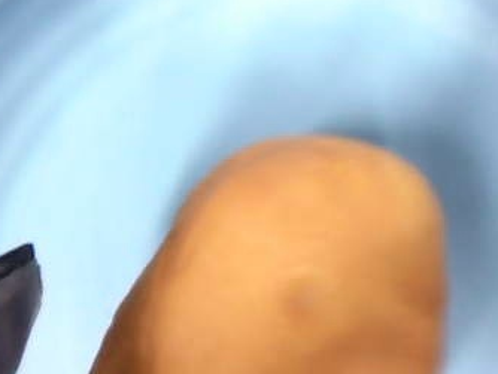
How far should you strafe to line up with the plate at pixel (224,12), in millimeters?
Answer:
14 millimeters to the left
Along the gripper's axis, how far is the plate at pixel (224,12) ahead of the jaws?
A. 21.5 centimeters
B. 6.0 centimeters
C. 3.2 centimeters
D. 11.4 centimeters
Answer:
B
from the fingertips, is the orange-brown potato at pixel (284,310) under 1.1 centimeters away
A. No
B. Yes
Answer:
A
